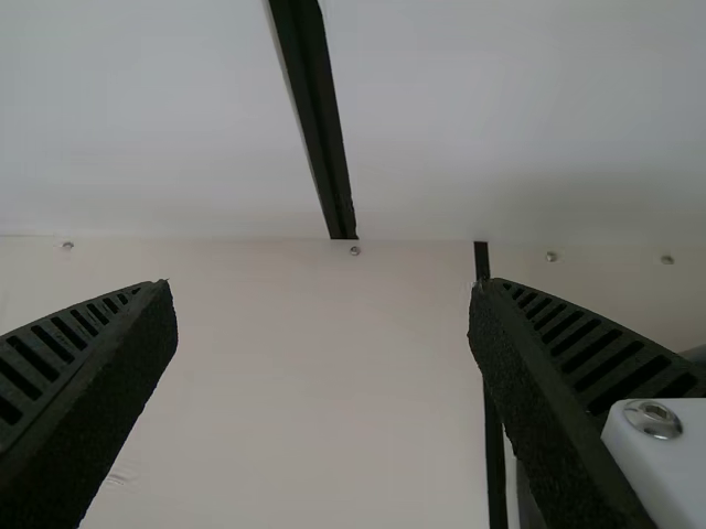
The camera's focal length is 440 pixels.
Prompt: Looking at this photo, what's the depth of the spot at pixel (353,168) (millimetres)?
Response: The depth is 478 mm.

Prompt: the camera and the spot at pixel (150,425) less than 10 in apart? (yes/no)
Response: no

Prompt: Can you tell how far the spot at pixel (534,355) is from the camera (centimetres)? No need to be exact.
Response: Maybe 8 cm.

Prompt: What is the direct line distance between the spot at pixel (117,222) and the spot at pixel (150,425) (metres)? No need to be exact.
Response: 0.29 m

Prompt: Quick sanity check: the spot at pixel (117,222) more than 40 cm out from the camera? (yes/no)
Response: yes

